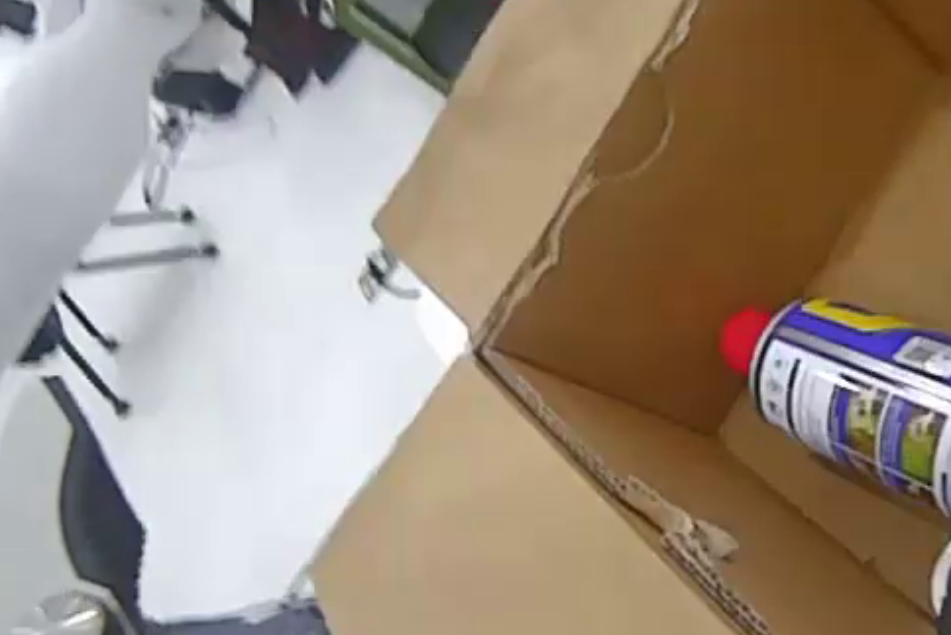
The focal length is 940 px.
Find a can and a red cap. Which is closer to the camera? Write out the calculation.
Can: at (904, 405), depth: about 34.4 cm
Red cap: at (747, 327), depth: about 43.3 cm
Depths: 34.4 < 43.3
Closer to the camera: can
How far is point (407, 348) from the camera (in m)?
1.952
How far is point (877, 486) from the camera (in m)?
0.407
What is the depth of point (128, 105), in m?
0.461
